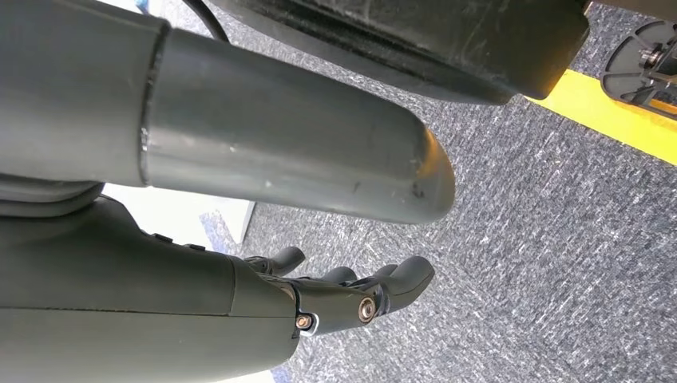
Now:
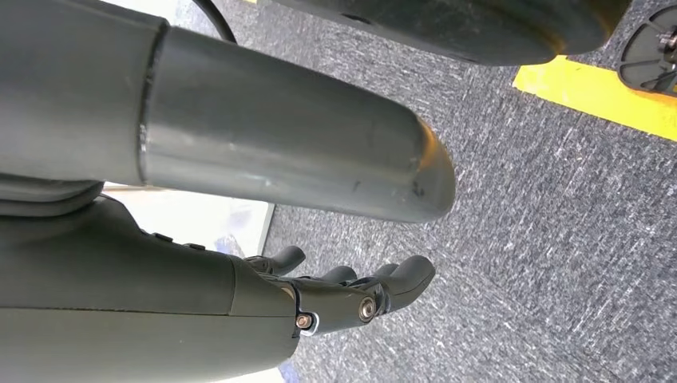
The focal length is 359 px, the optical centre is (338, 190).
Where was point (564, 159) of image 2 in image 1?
[544, 161]
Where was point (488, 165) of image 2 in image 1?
[472, 161]
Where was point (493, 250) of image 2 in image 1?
[470, 243]
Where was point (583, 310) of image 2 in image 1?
[547, 304]
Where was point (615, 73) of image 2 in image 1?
[599, 82]
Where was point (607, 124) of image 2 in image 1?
[587, 130]
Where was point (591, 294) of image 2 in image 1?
[555, 290]
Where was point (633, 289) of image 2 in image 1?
[593, 287]
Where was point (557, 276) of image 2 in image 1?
[526, 271]
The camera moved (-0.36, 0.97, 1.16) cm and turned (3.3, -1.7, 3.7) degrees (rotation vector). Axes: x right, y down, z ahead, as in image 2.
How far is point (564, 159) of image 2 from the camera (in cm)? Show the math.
Same point in image 1: (544, 161)
Lens distortion: small
Corrected for the turn = (544, 161) rotated by (-3.3, 1.7, -3.7) degrees = (556, 168)
Parallax in y = 168 - 159 = 9 px, too small to triangulate
Estimated depth ≈ 42.8 cm
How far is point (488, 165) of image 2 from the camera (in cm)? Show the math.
Same point in image 1: (472, 161)
Lens distortion: small
Corrected for the turn = (472, 161) rotated by (-3.3, 1.7, -3.7) degrees = (482, 173)
Parallax in y = 173 - 165 = 8 px, too small to triangulate
Estimated depth ≈ 49.6 cm
